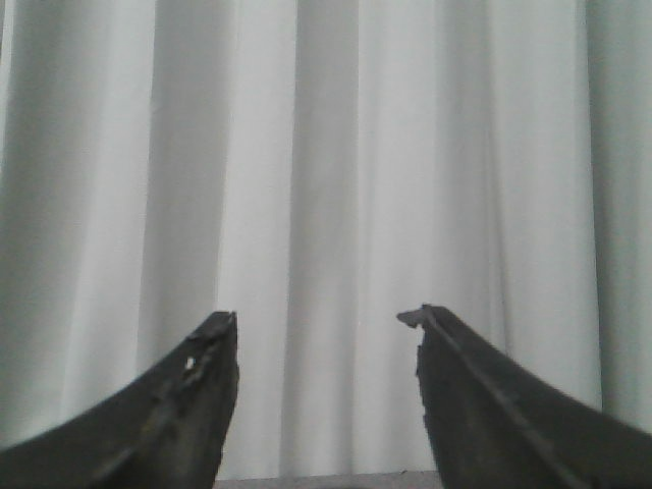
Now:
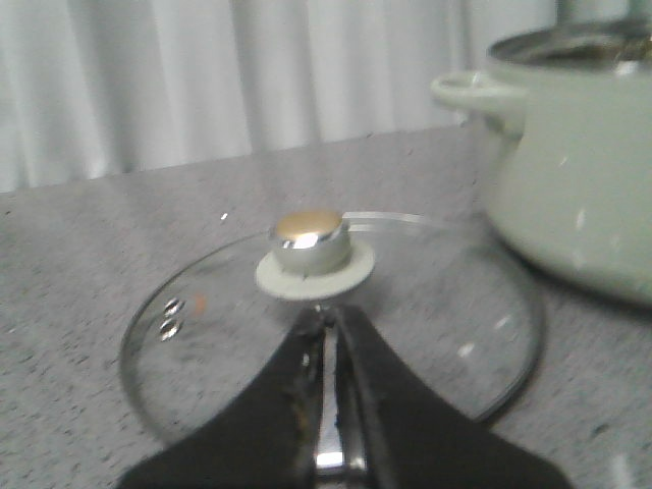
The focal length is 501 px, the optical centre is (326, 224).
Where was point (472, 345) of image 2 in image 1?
out of view
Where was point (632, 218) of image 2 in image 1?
out of view
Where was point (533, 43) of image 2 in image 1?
out of view
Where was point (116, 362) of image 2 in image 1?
out of view
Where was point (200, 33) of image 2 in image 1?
[249, 358]
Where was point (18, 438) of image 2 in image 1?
out of view
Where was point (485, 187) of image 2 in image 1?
out of view
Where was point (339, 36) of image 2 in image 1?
[381, 372]
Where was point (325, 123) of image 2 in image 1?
[358, 453]
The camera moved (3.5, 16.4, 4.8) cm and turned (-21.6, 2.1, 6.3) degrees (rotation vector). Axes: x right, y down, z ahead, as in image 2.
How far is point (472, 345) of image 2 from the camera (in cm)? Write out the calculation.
Same point in image 1: out of view, so can't triangulate
Estimated depth ≈ 26.5 cm
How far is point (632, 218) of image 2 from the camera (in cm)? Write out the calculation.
Same point in image 1: out of view, so can't triangulate
Estimated depth ≈ 23.4 cm
